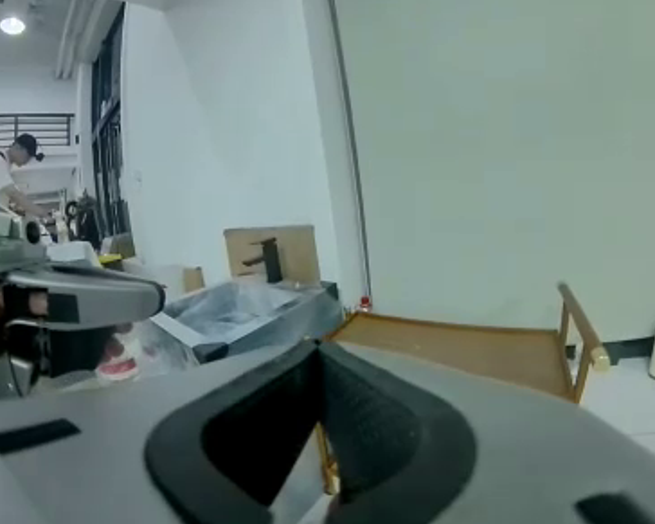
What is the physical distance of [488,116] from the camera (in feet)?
2.385

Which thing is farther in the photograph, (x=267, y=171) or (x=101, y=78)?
(x=101, y=78)

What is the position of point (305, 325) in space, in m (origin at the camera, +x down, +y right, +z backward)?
(0.192, -0.067, -0.828)

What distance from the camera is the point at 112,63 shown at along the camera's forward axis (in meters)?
2.917

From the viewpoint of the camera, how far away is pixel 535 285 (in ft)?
2.632

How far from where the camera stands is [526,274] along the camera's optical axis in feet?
2.656

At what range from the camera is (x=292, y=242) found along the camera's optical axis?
1065mm

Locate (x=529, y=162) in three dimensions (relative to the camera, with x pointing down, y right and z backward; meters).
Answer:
(-0.286, 0.649, -0.708)

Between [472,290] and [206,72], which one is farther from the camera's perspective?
[206,72]

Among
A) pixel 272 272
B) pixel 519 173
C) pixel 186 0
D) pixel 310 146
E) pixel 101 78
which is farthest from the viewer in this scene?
pixel 101 78

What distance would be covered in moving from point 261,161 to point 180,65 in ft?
3.492

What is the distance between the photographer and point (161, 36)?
4.600ft

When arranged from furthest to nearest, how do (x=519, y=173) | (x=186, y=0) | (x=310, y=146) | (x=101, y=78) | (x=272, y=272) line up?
(x=101, y=78) → (x=186, y=0) → (x=272, y=272) → (x=310, y=146) → (x=519, y=173)

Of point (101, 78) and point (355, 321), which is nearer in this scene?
point (355, 321)

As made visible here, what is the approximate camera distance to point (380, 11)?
0.773 meters

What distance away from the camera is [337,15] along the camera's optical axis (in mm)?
861

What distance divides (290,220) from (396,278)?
18.83 inches

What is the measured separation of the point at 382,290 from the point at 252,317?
53.0 cm

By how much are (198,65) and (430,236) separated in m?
1.547

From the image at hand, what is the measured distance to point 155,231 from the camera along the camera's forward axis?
6.342 feet

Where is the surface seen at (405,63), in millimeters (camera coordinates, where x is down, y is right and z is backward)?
(-710, 298, -803)

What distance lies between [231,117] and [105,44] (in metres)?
5.338

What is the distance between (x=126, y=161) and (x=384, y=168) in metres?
2.512
